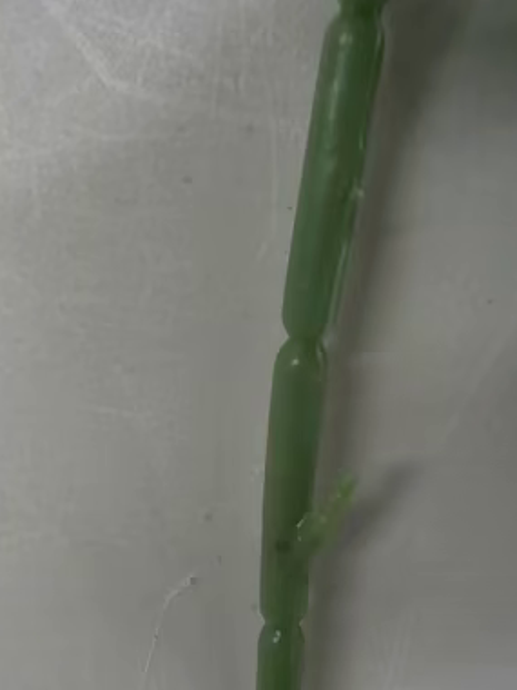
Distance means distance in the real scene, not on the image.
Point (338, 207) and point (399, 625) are 54mm apart.
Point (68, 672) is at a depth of 98mm.
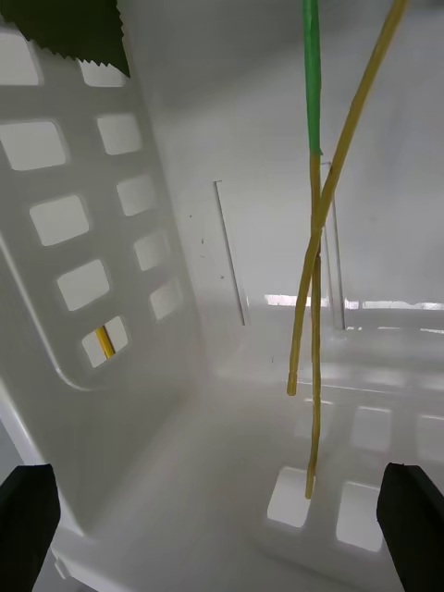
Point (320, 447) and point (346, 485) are 19mm apart.
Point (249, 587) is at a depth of 114mm.
